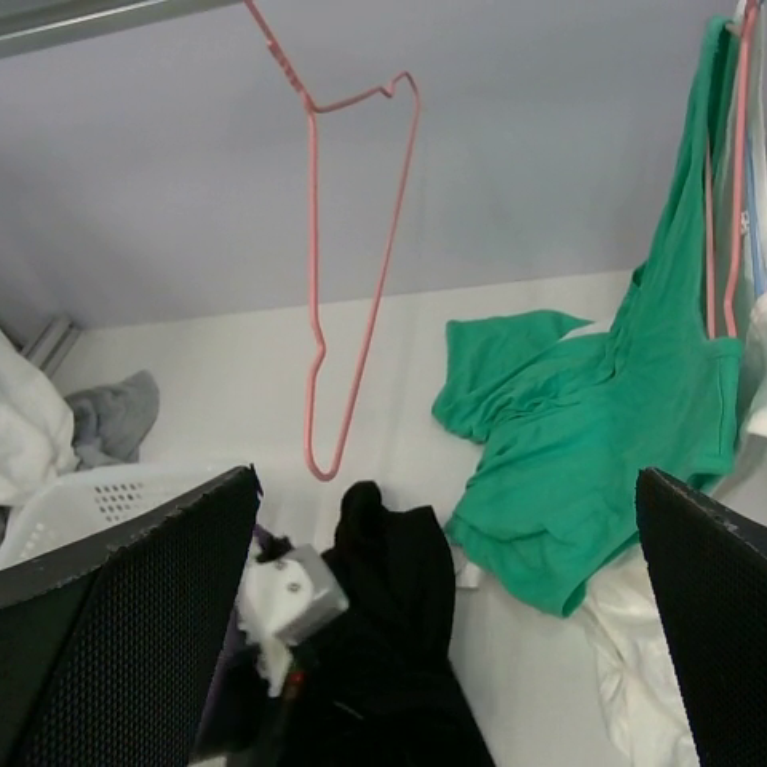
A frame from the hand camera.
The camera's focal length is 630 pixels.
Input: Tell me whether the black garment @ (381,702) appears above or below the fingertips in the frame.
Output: Below.
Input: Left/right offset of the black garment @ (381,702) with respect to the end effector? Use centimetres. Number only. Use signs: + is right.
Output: -5.4
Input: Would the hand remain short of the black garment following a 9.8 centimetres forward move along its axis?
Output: No.
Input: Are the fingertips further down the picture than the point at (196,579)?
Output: No.
